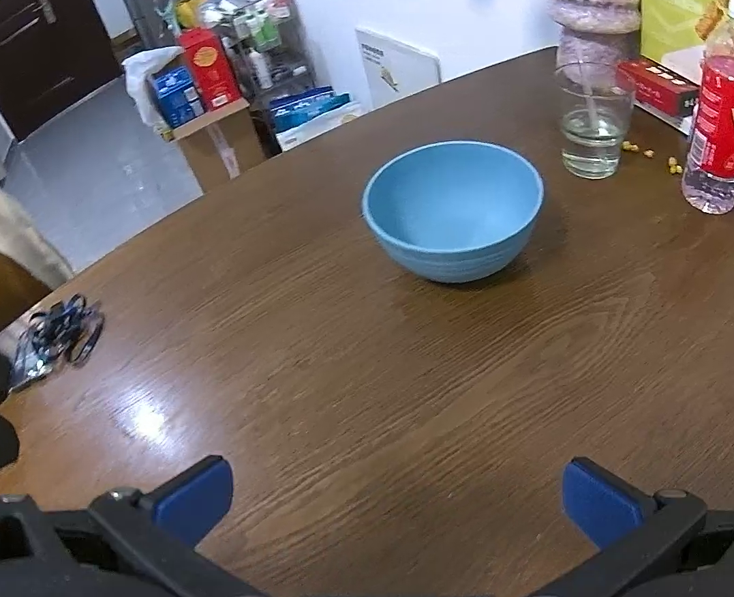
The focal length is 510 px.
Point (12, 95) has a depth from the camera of 135.5 inches.
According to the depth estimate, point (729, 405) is 12.0 inches from the camera.
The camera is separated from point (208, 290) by 20.0 inches.
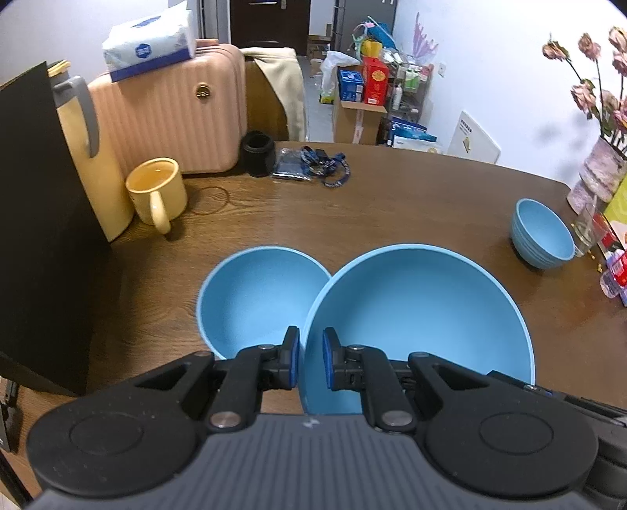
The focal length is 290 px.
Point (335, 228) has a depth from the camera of 18.3 inches.
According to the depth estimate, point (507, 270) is 17.1 inches from the camera.
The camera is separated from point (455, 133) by 55.8 inches.
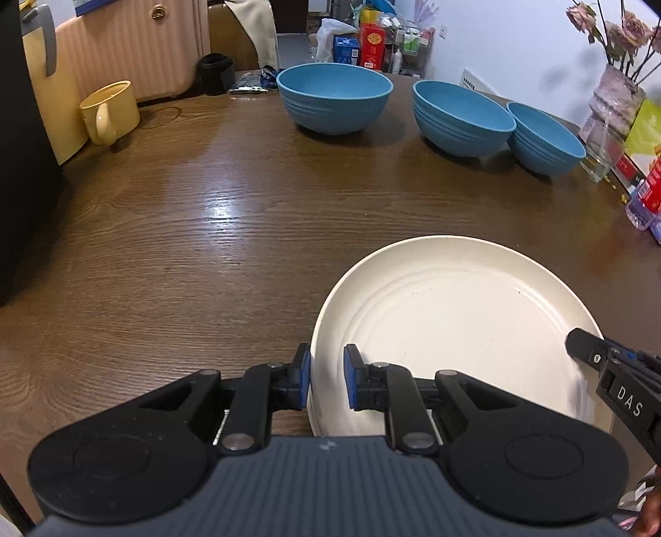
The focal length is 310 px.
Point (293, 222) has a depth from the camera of 11.2 inches.
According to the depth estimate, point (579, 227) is 12.8 inches from the camera.
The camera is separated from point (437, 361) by 7.2 inches.
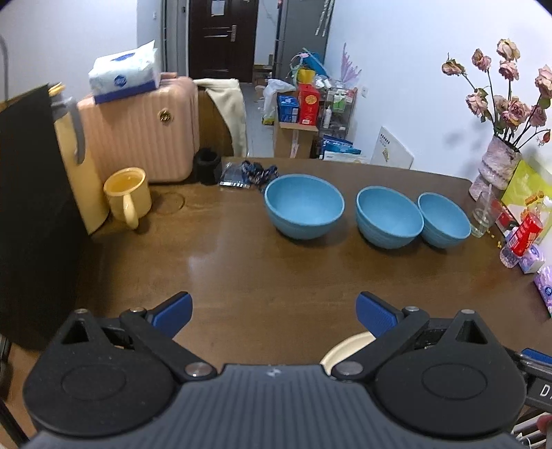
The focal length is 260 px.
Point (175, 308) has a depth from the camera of 4.6 inches.
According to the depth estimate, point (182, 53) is 134.2 inches from the camera.
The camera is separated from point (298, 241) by 19.4 inches.
